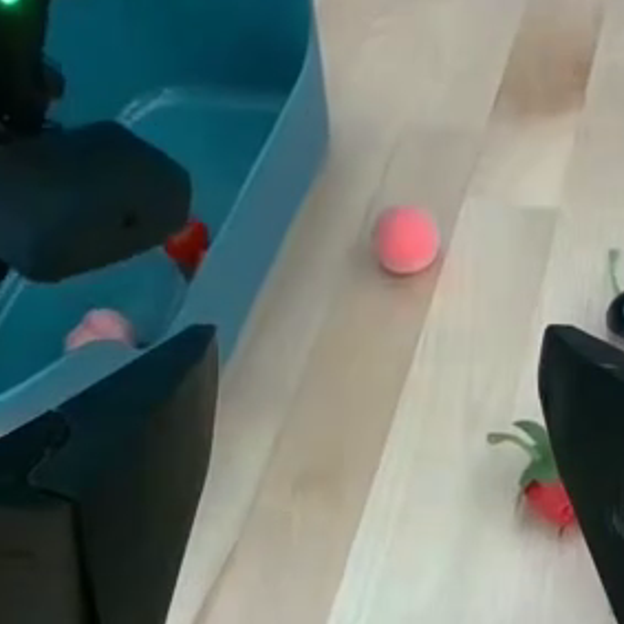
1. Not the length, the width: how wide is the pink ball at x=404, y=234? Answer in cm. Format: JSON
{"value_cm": 2.9}
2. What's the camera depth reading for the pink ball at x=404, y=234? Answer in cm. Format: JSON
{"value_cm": 34.0}
